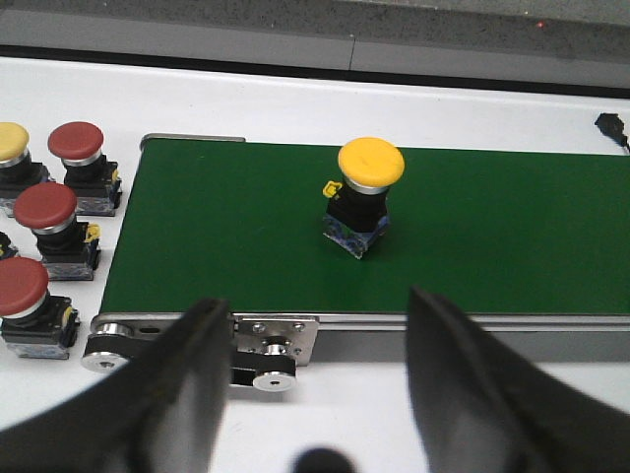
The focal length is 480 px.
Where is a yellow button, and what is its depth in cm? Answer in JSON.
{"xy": [370, 162], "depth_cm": 26.4}
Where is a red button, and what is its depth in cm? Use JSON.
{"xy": [77, 140], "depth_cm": 35.4}
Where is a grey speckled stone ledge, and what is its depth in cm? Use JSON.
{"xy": [404, 36], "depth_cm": 51.4}
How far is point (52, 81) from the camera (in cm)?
50.9
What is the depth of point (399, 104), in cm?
53.9
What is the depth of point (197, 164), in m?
0.36
